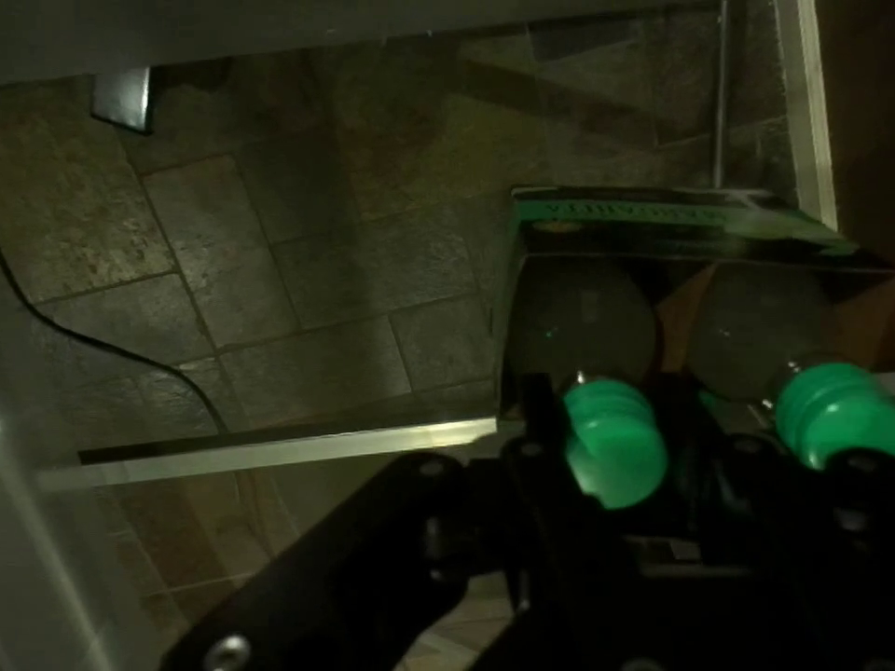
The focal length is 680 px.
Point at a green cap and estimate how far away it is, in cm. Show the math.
Pixel: (615, 453)
Edges: (592, 382), (633, 504)
Apparent size = √((633 − 592)² + (504 − 382)²) = 129 px
Actual size ≈ 2.9 cm
Distance from the camera = focal length × actual size / apparent size = 680 × 2.9 / 129 = 15.3 cm
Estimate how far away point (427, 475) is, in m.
0.116
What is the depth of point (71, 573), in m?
0.410
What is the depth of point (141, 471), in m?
0.376
